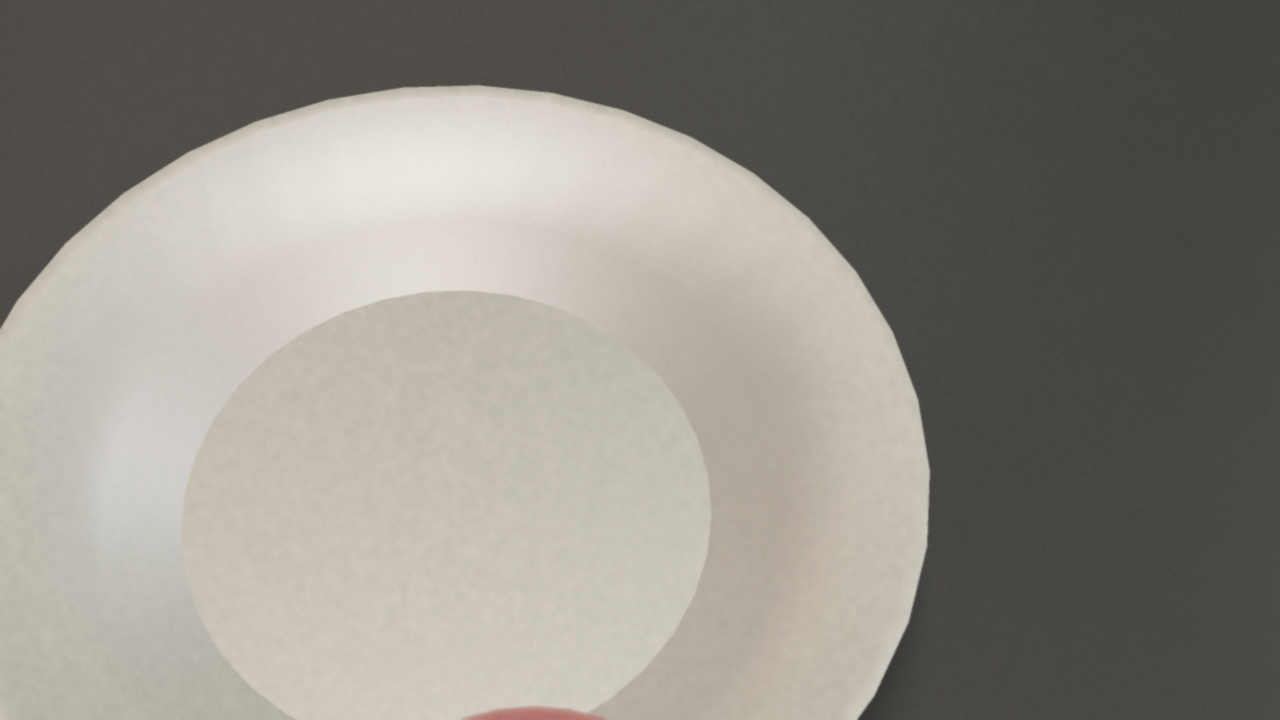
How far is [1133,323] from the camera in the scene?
0.376 m

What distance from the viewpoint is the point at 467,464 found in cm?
35.0

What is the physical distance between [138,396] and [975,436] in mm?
155

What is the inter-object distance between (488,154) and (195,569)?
9.8 centimetres

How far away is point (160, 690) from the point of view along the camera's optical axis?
0.318m

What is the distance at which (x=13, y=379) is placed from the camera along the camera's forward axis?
1.111 feet

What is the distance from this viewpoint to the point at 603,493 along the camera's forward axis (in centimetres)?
34.7

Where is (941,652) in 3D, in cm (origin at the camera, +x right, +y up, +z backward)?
(5.3, -5.1, -33.6)

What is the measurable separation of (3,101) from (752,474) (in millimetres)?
179

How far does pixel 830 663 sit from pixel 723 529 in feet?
0.126

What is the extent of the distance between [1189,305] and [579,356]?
121 mm

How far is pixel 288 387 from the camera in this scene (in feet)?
1.175

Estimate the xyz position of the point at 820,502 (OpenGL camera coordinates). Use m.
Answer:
(0.032, -0.025, -0.336)

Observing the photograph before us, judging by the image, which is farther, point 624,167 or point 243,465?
point 624,167

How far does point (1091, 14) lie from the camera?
0.421 metres

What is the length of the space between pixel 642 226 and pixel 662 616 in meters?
0.079

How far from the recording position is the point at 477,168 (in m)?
0.374

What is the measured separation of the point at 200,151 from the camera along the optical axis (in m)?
0.366

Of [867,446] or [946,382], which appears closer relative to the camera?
[867,446]

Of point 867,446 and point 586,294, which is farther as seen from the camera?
point 586,294

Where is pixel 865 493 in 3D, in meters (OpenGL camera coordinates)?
(0.039, -0.023, -0.333)
